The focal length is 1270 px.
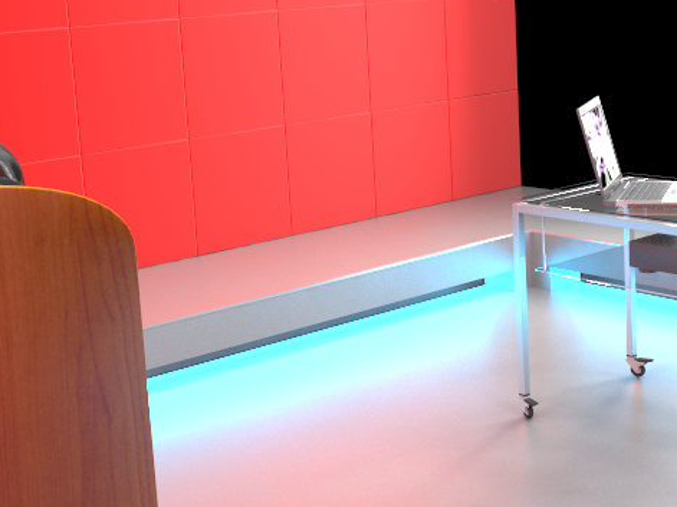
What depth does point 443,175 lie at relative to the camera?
20.5 ft

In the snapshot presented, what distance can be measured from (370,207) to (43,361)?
17.2 ft

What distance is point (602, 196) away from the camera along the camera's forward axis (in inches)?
143

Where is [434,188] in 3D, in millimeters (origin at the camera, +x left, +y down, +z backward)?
(-470, -317, -6216)

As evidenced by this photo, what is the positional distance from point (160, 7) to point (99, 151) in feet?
2.09

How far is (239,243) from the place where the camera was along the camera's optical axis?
18.1 ft

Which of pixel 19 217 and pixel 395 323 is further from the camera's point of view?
pixel 395 323

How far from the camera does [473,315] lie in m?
5.17

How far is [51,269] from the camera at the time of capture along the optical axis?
75cm

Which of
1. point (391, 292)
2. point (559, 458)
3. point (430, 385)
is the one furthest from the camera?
point (391, 292)

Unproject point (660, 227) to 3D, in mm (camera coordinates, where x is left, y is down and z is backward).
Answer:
(-869, -71, -3451)

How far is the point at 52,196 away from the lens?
75 cm

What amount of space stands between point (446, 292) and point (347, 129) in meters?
0.90

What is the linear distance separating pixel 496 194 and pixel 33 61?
101 inches

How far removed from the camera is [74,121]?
4.94 m

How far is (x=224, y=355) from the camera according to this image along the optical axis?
4810mm

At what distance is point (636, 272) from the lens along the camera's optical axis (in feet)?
12.3

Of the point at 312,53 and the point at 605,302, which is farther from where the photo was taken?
the point at 312,53

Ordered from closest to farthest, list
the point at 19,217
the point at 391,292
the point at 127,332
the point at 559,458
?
the point at 19,217 → the point at 127,332 → the point at 559,458 → the point at 391,292

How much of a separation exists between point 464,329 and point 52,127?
1778mm

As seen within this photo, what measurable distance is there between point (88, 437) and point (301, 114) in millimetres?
4899

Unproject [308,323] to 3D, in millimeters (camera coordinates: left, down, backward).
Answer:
(113, 262, -4788)

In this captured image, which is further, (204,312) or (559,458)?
(204,312)
